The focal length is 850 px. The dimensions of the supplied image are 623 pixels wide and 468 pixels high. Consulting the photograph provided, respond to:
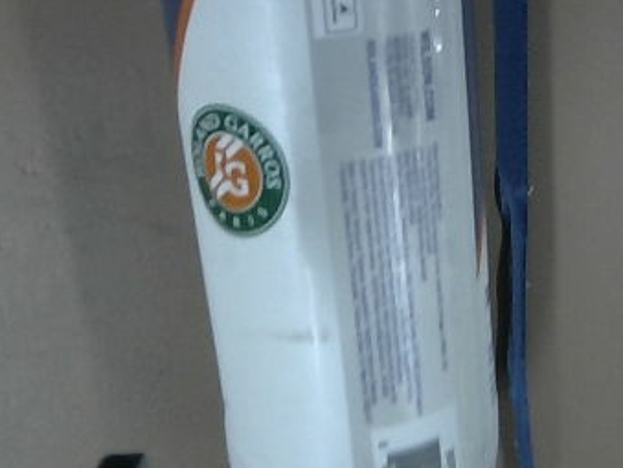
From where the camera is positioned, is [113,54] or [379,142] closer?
[379,142]

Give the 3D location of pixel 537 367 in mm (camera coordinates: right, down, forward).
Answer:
(75, 45, 287)

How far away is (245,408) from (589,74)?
14.1cm

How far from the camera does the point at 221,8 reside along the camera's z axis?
178 millimetres

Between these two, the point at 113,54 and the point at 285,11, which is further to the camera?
the point at 113,54

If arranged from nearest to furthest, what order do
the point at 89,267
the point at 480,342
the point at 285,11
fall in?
the point at 285,11, the point at 480,342, the point at 89,267

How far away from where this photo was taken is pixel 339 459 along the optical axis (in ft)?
0.687

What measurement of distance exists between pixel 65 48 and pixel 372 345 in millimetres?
124

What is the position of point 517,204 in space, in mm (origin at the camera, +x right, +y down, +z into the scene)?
(65, -9, 267)

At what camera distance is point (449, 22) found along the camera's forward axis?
7.20 inches

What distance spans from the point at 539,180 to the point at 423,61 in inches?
3.87

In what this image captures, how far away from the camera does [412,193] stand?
18.8 centimetres

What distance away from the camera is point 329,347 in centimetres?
19.9

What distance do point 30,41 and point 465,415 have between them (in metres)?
0.157

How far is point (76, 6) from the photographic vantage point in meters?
0.239

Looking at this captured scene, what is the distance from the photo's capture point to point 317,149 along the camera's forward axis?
7.17 inches

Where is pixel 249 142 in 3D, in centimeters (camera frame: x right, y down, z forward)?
(-1.4, -2.0, 18.6)

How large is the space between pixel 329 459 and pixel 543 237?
0.350 ft

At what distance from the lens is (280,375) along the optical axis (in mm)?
205

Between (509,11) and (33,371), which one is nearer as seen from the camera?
(509,11)

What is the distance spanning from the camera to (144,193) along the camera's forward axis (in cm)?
26.0

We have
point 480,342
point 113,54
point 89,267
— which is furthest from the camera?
point 89,267

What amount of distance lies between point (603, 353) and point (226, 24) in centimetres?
18.0
